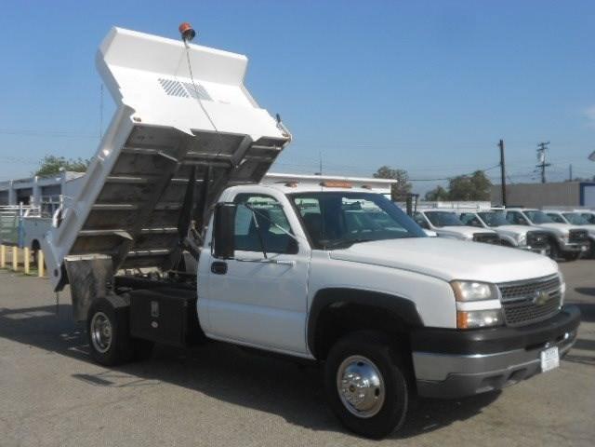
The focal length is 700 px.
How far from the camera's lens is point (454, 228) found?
786 inches

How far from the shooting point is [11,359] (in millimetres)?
8344

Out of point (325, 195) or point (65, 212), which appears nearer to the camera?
point (325, 195)

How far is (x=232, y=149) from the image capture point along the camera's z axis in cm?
828

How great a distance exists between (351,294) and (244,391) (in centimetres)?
201

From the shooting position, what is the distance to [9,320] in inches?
444

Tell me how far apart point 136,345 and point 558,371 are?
182 inches

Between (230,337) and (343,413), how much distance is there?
57.5 inches

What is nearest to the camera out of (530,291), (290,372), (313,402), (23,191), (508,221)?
(530,291)

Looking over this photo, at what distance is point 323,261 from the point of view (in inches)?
224

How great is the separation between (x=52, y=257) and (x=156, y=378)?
2290 mm

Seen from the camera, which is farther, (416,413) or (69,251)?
(69,251)

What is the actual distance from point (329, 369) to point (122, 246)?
156 inches

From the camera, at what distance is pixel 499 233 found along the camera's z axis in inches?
827

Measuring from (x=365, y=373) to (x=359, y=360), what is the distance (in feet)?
0.39

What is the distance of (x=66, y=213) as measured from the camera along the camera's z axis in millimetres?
8273

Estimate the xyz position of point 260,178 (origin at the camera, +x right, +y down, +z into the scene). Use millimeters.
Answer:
(-475, -584, 9039)

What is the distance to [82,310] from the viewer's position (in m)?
8.32

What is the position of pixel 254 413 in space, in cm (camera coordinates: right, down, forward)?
(-38, 165, 610)

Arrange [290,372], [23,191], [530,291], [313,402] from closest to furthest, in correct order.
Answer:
[530,291], [313,402], [290,372], [23,191]

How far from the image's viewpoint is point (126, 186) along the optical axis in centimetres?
792

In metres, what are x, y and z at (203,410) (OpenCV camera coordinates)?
(-0.84, 1.65, 6.20)

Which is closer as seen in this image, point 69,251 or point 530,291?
point 530,291
